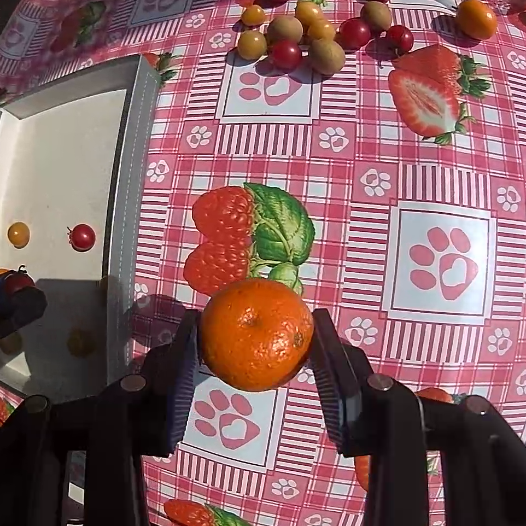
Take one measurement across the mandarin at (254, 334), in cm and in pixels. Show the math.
Actual span ≈ 3.8 cm
Edge pixels: (243, 391), (266, 278)
Span in pixels = √((266 − 243)² + (391 − 278)²) = 115 px
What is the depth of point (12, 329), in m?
0.134
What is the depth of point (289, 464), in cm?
19.1
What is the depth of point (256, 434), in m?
0.200
